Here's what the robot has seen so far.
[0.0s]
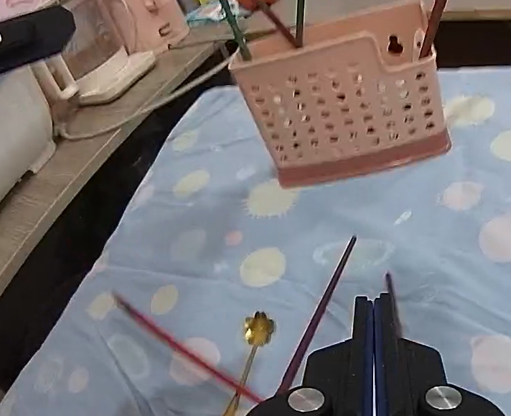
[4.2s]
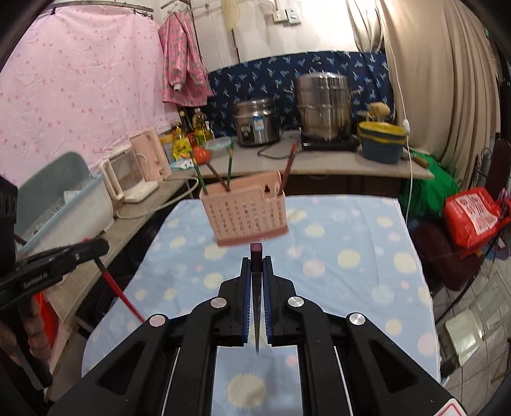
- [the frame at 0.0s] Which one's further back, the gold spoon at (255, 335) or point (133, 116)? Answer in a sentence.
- Point (133, 116) is deeper.
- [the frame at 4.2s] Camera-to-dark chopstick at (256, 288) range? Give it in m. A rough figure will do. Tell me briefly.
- 0.12 meters, roughly.
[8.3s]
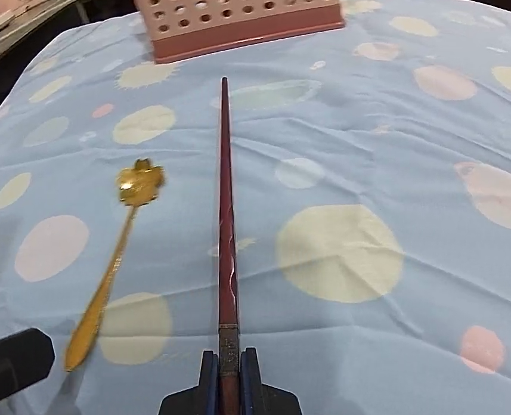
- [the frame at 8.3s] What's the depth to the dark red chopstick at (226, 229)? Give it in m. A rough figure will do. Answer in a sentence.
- That's 0.16 meters.
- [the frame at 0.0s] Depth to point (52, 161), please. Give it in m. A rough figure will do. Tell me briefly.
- 0.67 meters.
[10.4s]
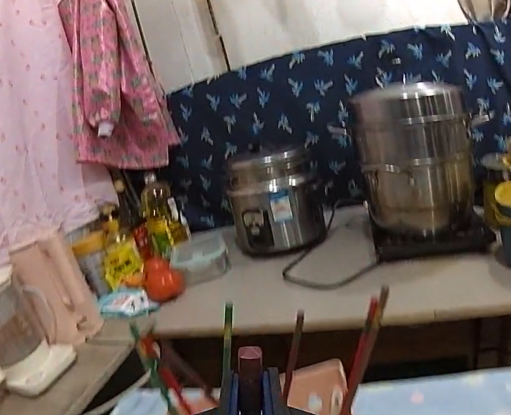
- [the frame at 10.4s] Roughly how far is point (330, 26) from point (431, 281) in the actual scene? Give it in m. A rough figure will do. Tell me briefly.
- 0.88 meters
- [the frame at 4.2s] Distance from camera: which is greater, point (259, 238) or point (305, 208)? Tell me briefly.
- Point (305, 208).
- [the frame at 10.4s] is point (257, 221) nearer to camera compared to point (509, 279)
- No
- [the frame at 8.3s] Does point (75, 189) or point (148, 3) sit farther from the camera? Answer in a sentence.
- Point (148, 3) lies farther out.
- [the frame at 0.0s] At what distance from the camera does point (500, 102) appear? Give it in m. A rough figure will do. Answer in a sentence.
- It's roughly 0.44 meters from the lens.
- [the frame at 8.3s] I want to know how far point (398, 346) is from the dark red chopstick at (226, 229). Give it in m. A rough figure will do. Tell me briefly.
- About 0.09 meters, straight-line.
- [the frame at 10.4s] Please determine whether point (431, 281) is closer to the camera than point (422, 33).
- Yes
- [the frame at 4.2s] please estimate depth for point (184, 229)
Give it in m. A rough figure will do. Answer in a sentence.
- It's about 0.59 meters away.
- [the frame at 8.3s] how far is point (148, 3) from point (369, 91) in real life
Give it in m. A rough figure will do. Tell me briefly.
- About 0.20 meters apart.
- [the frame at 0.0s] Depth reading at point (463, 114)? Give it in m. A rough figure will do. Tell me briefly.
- Approximately 0.45 meters.
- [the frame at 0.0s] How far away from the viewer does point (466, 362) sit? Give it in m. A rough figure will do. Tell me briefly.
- Approximately 0.26 meters.
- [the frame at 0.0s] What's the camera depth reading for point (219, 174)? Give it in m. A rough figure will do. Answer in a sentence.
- It's about 0.55 meters away.
